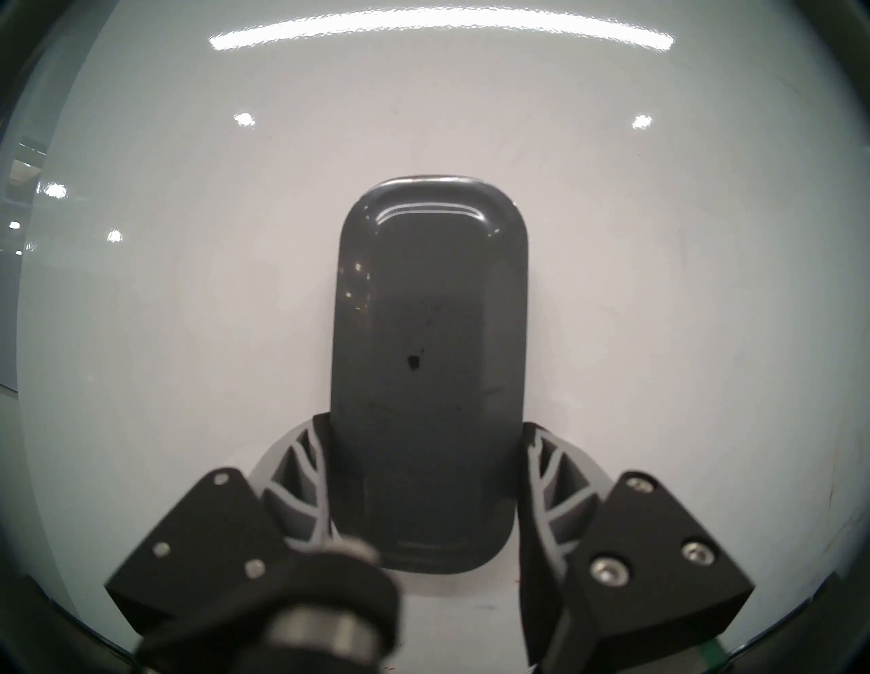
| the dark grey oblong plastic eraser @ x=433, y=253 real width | 5.8cm. |
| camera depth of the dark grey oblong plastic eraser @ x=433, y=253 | 9.4cm. |
